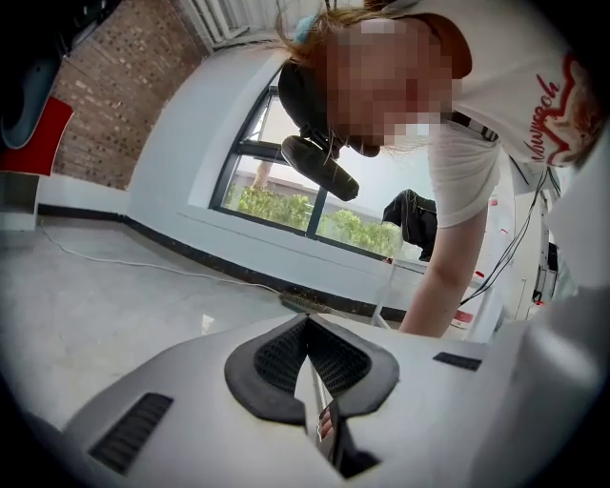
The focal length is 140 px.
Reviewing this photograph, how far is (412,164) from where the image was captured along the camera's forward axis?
116.2 centimetres

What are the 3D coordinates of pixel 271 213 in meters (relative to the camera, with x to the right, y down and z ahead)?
(-0.319, -0.261, 1.260)

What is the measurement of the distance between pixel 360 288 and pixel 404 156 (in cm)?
137.4

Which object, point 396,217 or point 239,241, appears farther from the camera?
point 239,241

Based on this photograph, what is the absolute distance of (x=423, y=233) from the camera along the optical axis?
2.143ft

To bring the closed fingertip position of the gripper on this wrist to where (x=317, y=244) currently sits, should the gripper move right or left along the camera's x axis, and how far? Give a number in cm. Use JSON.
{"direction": "right", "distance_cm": 5.9}

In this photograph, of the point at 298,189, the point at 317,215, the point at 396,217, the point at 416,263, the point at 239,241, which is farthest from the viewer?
the point at 298,189

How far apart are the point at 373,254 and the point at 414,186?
83.3 centimetres

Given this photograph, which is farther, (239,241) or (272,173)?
(272,173)

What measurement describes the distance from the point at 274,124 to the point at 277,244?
1.37 meters

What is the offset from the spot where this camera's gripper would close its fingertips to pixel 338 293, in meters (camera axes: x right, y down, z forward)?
(0.189, 0.254, 0.726)

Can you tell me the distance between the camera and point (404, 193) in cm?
72.8

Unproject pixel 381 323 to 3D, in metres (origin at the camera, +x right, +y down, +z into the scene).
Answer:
(0.398, 0.429, 0.651)

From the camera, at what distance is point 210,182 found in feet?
3.37

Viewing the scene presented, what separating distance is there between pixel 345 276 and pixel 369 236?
0.55 m

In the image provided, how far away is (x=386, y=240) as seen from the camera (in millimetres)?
1199

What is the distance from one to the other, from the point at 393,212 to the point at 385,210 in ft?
0.20

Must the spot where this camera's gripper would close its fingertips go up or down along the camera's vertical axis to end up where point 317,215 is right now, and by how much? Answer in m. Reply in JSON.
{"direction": "up", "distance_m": 0.263}

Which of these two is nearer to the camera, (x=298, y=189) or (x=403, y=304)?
(x=403, y=304)

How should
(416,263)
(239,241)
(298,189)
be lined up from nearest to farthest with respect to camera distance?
(416,263)
(239,241)
(298,189)

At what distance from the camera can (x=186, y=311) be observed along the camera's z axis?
40.0 centimetres

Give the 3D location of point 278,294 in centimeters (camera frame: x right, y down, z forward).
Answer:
(-16.3, 30.3, 81.2)

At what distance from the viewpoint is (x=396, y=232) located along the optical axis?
1.19 m

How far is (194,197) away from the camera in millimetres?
912

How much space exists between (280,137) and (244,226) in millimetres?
1075

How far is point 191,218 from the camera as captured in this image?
853 millimetres

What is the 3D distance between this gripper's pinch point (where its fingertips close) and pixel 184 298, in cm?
63.5
